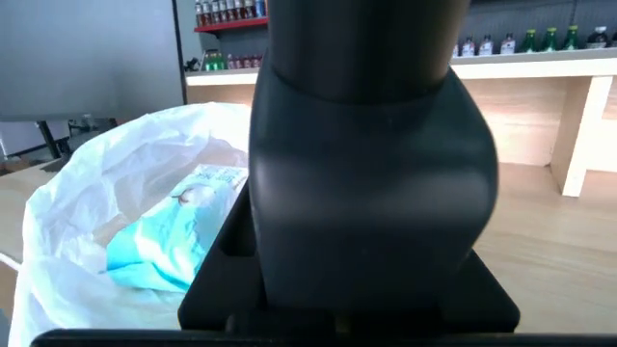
What's the length of the vector from the spot at (126, 247) to the spot at (235, 164)?
A) 7.7 inches
B) 4.4 inches
C) 2.5 inches
A
Which is nearer to the camera, would you say: the spot at (126, 247) or the spot at (231, 234)?
A) the spot at (231, 234)
B) the spot at (126, 247)
A
What is the depth value of the spot at (168, 313)?
A) 5.5 inches
B) 11.5 inches
B
From where this photo was taken, how far away is the spot at (220, 208)?
A) 14.8 inches
B) 1.9 inches
C) 3.8 inches
D) 7.5 inches
A
Which is further off, the spot at (235, 164) or the spot at (29, 87)?
A) the spot at (235, 164)
B) the spot at (29, 87)
B
Please compute the straight-line distance between the spot at (523, 196) and the spot at (231, 234).
A) 19.2 inches
B) 4.3 inches
C) 9.1 inches
A
What distance separates the spot at (523, 196) from the camera?
A) 33.3 inches
B) 17.7 inches
B
